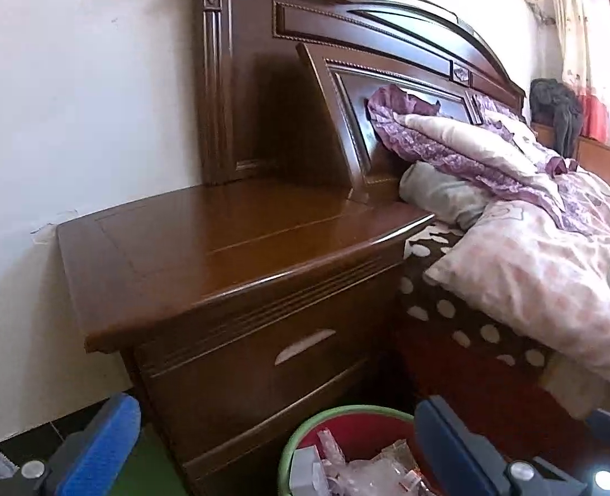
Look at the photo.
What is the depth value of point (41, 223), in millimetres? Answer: 448 mm
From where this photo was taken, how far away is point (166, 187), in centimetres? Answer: 60.2 cm
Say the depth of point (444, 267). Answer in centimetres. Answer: 42.6 cm
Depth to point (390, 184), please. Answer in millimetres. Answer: 668 mm
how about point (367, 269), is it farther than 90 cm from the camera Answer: no
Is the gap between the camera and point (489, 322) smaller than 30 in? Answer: yes
